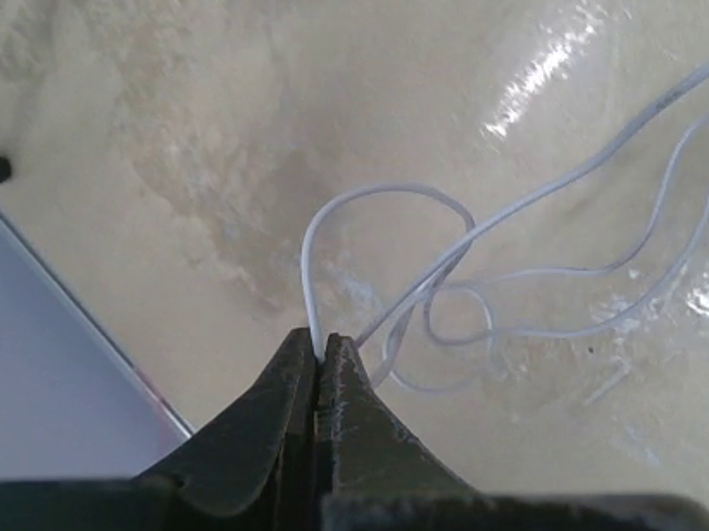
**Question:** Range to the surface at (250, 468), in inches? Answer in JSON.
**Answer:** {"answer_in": 3.1}

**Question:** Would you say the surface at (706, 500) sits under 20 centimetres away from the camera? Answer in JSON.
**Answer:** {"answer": false}

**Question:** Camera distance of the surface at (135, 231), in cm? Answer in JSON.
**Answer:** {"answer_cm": 35.7}

